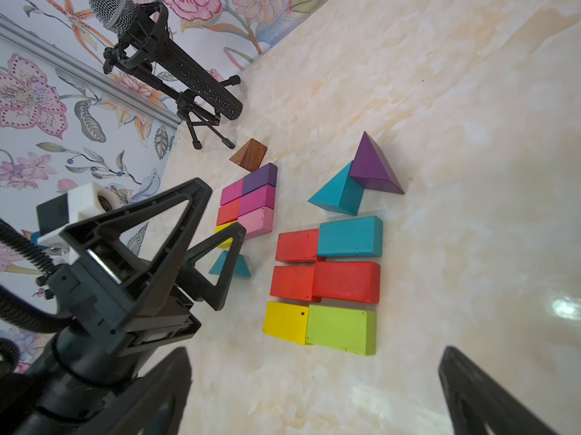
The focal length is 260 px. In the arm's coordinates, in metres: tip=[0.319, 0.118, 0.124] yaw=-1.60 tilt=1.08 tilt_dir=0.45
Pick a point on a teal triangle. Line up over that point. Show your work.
Teal triangle: at (339, 196)
Where the gripper would land: (425, 358)
Gap right in the image: about -0.044 m
Gap up in the image: about 0.120 m
Image right, in the arm's axes = (cos(yaw), sin(yaw)) = (cos(-1.60), sin(-1.60)) = (-0.029, -1.000)
Image up, in the arm's axes = (-sin(yaw), cos(yaw)) = (1.000, -0.029)
Move = gap right * image right + gap up * image up = -0.044 * (-0.029, -1.000) + 0.120 * (1.000, -0.029) = (0.121, 0.041) m
Target = tip + move = (0.319, 0.118) + (0.121, 0.041) = (0.440, 0.159) m
Length of the move = sqrt(0.121^2 + 0.041^2) = 0.128 m
Already lined up (within 0.02 m)? 0.128 >= 0.02, so no
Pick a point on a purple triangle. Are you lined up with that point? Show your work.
Purple triangle: at (372, 174)
Where the gripper would land: (425, 358)
Gap right in the image: about -0.010 m
Gap up in the image: about 0.127 m
Image right, in the arm's axes = (cos(yaw), sin(yaw)) = (cos(-1.60), sin(-1.60)) = (-0.029, -1.000)
Image up, in the arm's axes = (-sin(yaw), cos(yaw)) = (1.000, -0.029)
Move = gap right * image right + gap up * image up = -0.010 * (-0.029, -1.000) + 0.127 * (1.000, -0.029) = (0.127, 0.006) m
Target = tip + move = (0.319, 0.118) + (0.127, 0.006) = (0.446, 0.124) m
Length of the move = sqrt(0.127^2 + 0.006^2) = 0.127 m
Lined up (within 0.02 m)? 0.127 >= 0.02, so no
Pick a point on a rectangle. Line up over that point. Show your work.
Rectangle: at (349, 237)
Where the gripper would land: (425, 358)
Gap right in the image: about -0.045 m
Gap up in the image: about 0.088 m
Image right, in the arm's axes = (cos(yaw), sin(yaw)) = (cos(-1.60), sin(-1.60)) = (-0.029, -1.000)
Image up, in the arm's axes = (-sin(yaw), cos(yaw)) = (1.000, -0.029)
Move = gap right * image right + gap up * image up = -0.045 * (-0.029, -1.000) + 0.088 * (1.000, -0.029) = (0.089, 0.042) m
Target = tip + move = (0.319, 0.118) + (0.089, 0.042) = (0.408, 0.160) m
Length of the move = sqrt(0.089^2 + 0.042^2) = 0.098 m
Already lined up (within 0.02 m)? 0.098 >= 0.02, so no
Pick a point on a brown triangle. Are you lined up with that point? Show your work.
Brown triangle: at (247, 158)
Where the gripper would land: (425, 358)
Gap right in the image: about -0.204 m
Gap up in the image: about 0.238 m
Image right, in the arm's axes = (cos(yaw), sin(yaw)) = (cos(-1.60), sin(-1.60)) = (-0.029, -1.000)
Image up, in the arm's axes = (-sin(yaw), cos(yaw)) = (1.000, -0.029)
Move = gap right * image right + gap up * image up = -0.204 * (-0.029, -1.000) + 0.238 * (1.000, -0.029) = (0.244, 0.197) m
Target = tip + move = (0.319, 0.118) + (0.244, 0.197) = (0.563, 0.315) m
Length of the move = sqrt(0.244^2 + 0.197^2) = 0.314 m
Lined up (within 0.02 m)? 0.314 >= 0.02, so no
